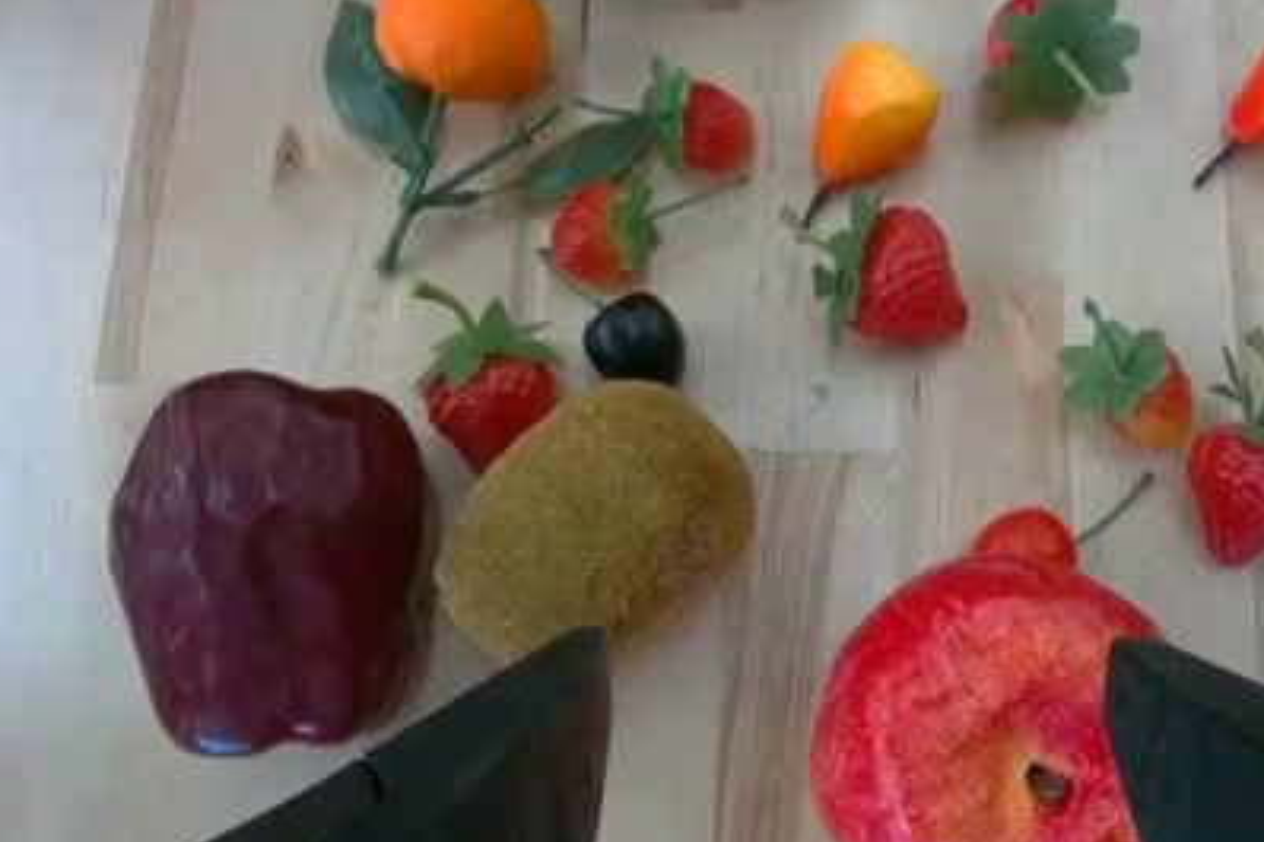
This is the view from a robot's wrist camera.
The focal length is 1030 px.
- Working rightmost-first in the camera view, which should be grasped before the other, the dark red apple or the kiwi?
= the kiwi
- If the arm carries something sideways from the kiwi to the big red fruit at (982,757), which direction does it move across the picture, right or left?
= right
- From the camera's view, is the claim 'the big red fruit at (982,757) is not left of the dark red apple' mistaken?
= no
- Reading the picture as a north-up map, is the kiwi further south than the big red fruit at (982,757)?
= no
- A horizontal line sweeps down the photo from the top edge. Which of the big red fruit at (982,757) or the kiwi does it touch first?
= the kiwi
